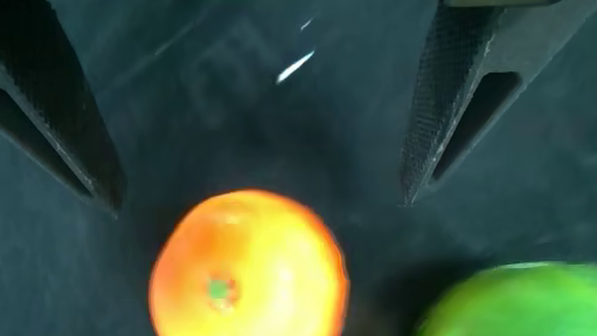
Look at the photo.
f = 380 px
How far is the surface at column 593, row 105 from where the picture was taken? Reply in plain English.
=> 15.4 cm.
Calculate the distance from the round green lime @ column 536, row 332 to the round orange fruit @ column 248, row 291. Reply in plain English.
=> Approximately 8.3 cm.
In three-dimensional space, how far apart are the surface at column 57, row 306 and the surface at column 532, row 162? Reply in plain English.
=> It's about 24.5 cm.
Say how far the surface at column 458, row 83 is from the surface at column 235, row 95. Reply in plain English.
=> Straight line: 13.8 cm.
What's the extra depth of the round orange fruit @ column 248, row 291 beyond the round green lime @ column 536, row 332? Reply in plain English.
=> It's 2.4 cm deeper.
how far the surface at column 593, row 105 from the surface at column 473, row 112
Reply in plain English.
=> It's about 10.1 cm.
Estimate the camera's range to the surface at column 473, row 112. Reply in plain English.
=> I'd estimate 9.0 cm.
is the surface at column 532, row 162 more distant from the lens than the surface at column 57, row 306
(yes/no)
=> no
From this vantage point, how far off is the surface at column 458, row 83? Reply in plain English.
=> 8.4 cm, roughly.
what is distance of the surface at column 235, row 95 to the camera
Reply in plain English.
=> Somewhere near 20.1 cm.
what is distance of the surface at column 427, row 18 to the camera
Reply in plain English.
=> It's 18.0 cm away.
